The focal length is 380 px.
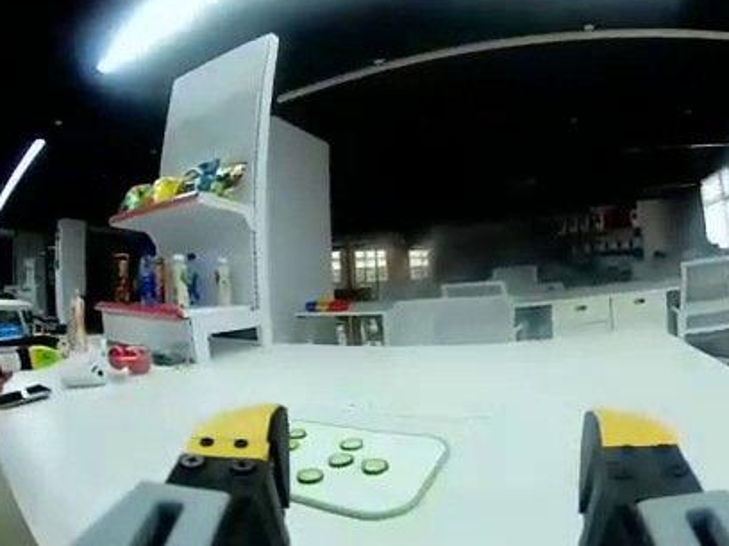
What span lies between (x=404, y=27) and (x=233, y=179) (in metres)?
1.985

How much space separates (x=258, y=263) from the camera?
54.83 inches

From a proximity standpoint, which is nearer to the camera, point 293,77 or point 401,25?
point 401,25

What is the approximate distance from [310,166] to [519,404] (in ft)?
12.179

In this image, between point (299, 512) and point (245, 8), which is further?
point (245, 8)

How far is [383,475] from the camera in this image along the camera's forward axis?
395mm

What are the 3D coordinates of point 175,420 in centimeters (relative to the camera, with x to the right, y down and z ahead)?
(-35.1, 26.9, 58.7)

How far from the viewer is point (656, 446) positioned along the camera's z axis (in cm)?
6.5

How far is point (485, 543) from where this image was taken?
250 mm

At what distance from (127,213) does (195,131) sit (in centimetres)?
51.0

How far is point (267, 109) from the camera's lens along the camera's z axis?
4.723 ft

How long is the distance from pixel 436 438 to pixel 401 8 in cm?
272.6

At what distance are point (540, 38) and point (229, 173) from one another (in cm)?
240.2

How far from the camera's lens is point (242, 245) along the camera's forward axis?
139.6cm

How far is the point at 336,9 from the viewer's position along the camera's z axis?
223.9cm

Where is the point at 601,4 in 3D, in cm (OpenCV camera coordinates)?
(160.2, -191.7, 177.4)

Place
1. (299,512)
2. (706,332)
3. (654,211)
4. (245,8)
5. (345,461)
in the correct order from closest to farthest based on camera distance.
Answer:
(299,512) < (345,461) < (706,332) < (245,8) < (654,211)

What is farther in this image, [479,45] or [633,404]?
[479,45]

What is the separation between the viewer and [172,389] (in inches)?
30.49

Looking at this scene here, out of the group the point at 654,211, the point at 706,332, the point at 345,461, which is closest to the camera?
the point at 345,461

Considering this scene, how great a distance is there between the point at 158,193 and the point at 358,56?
225.3cm

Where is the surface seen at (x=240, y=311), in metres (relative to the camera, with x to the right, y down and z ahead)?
(-0.445, 0.141, 1.292)

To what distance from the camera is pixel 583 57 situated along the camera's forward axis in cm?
246.2
